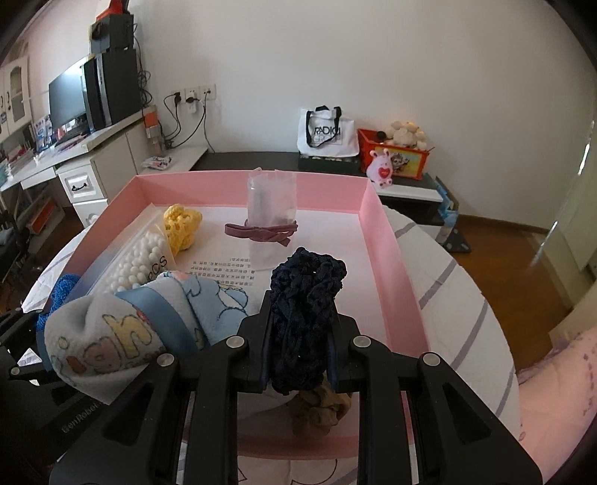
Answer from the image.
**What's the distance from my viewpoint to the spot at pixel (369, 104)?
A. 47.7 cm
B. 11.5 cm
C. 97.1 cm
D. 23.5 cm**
C.

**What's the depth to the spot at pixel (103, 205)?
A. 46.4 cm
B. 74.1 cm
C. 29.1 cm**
B.

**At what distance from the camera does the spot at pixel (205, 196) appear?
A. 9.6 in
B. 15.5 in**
A.

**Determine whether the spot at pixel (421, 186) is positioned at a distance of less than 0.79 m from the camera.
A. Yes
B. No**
B.

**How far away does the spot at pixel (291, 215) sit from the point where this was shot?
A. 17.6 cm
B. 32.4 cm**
A.

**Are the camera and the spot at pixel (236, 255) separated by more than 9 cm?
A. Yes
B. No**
A.

